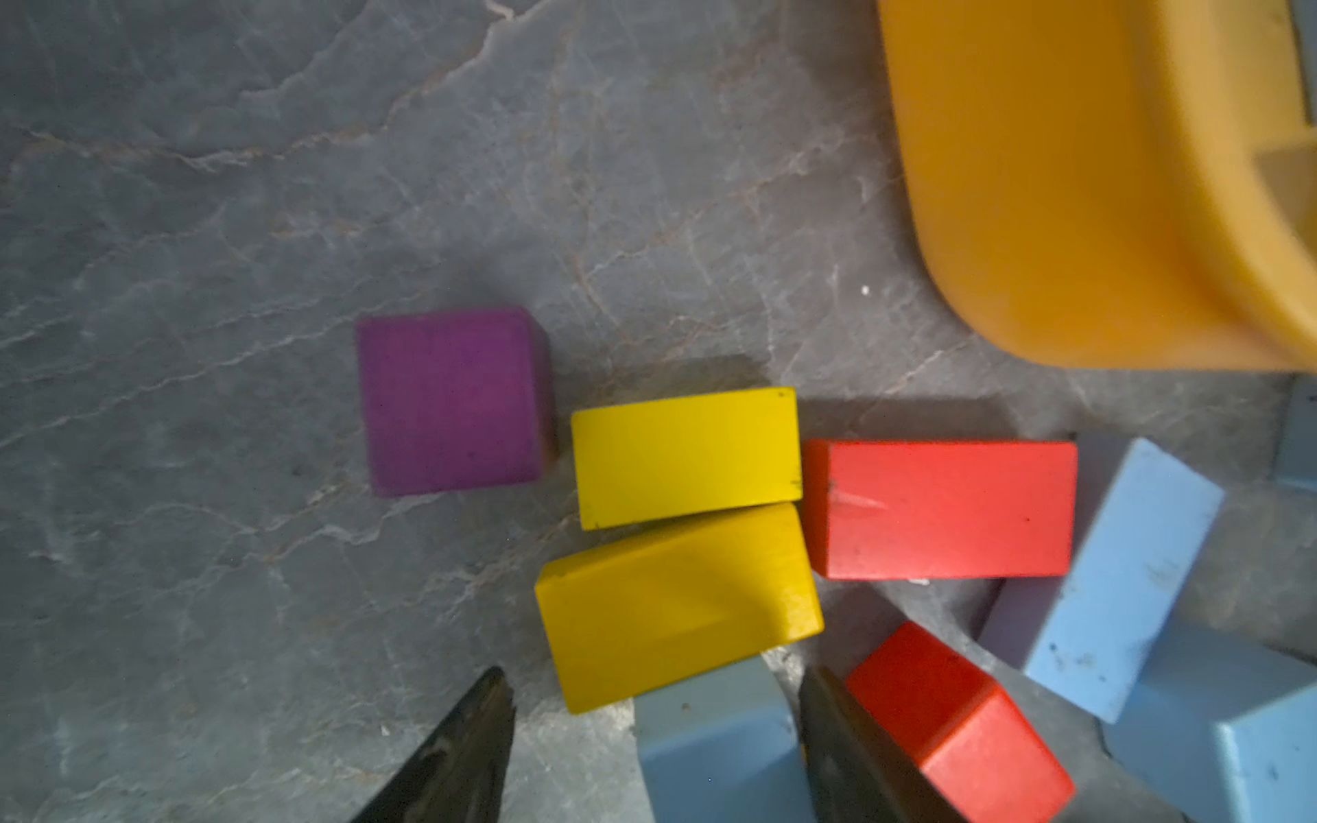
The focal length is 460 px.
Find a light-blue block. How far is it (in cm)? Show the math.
Location: (1077, 627)
Endpoints: (1044, 685), (1161, 450)
Size in the image = √((1161 - 1044)² + (685 - 450)²) = 263 px
Real size ≈ 5.9 cm
Distance = focal length · real size / size in the image = 460 · 5.9 / 263 = 10.3 cm
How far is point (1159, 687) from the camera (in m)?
0.107
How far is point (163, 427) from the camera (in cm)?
10.2
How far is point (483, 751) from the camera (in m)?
0.077
